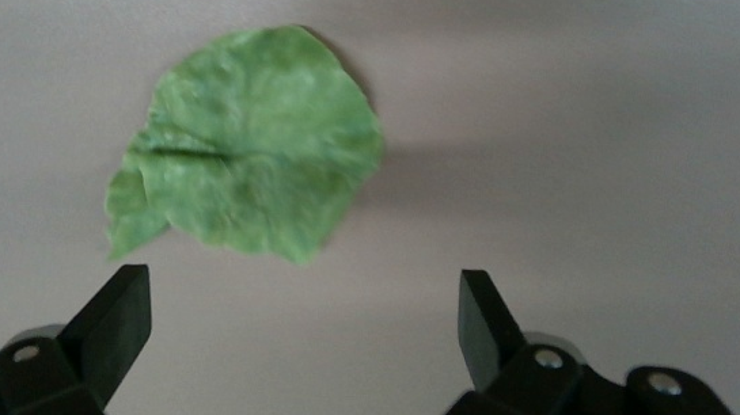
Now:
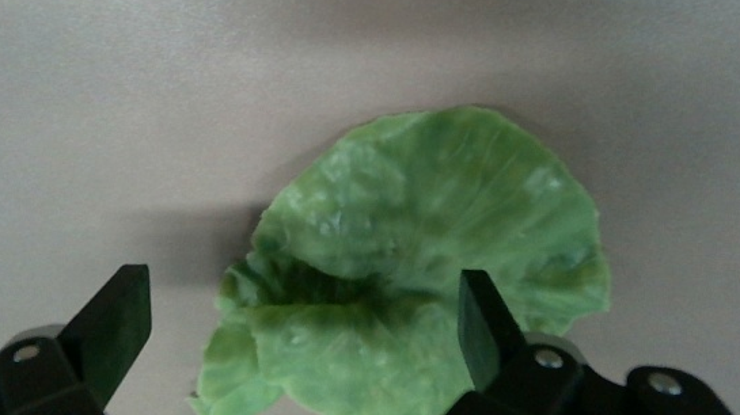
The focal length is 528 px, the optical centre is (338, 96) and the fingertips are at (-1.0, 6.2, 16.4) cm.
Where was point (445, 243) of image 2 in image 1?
[269, 115]
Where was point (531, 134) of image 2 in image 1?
[323, 43]
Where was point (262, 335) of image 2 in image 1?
[147, 172]
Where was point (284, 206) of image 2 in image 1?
[165, 87]
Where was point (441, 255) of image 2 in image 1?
[267, 124]
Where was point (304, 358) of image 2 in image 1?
[177, 193]
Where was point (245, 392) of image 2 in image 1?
[141, 221]
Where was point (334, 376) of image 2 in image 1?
[197, 207]
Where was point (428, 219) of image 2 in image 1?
[257, 98]
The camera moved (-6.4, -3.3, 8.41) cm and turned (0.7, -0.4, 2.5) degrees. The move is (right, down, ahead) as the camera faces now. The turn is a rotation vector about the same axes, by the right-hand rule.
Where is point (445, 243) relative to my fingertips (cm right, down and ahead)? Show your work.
In image 1: (269, 115)
Lens distortion: small
With the camera's turn undone = (269, 115) rotated by (-0.7, 0.4, -2.5) degrees = (274, 124)
Parallax in x = 274 − 445 = -171 px
Pixels from centre = 274 − 338 = -64 px
Depth = (focal length × move right − pixels from centre × move ahead) ÷ parallax = (528 × (-6.4) − (-64) × 8.41) ÷ (-171) = (-3379.2 − (-538.24)) ÷ (-171) = -2840.96 ÷ (-171) = 16.6 cm
Right of the camera = (x − centre x) × depth ÷ focal length = (445 − 338) × 16.6 ÷ 528 = 3.4 cm
Down from the camera = (y − centre y) × depth ÷ focal length = (243 − 96) × 16.6 ÷ 528 = 4.6 cm
Offset = (right, down, depth) − fingertips = (3.4, 4.6, 16.6) − (-1.0, 6.2, 16.4) = (4.4, -1.6, 0.2) cm
Between the fingers? maybe
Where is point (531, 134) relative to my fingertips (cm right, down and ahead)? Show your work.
In image 1: (323, 43)
Lens distortion: small
With the camera's turn undone = (323, 43) rotated by (-0.7, 0.4, -2.5) degrees = (325, 50)
Parallax in x = 325 − 531 = -206 px
Pixels from centre = 325 − 338 = -13 px
Depth = (focal length × move right − pixels from centre × move ahead) ÷ parallax = (528 × (-6.4) − (-13) × 8.41) ÷ (-206) = (-3379.2 − (-109.33)) ÷ (-206) = -3269.87 ÷ (-206) = 15.9 cm
Right of the camera = (x − centre x) × depth ÷ focal length = (531 − 338) × 15.9 ÷ 528 = 5.8 cm
Down from the camera = (y − centre y) × depth ÷ focal length = (134 − 96) × 15.9 ÷ 528 = 1.1 cm
Offset = (right, down, depth) − fingertips = (5.8, 1.1, 15.9) − (-1.0, 6.2, 16.4) = (6.8, -5.1, -0.5) cm
Between the fingers? no
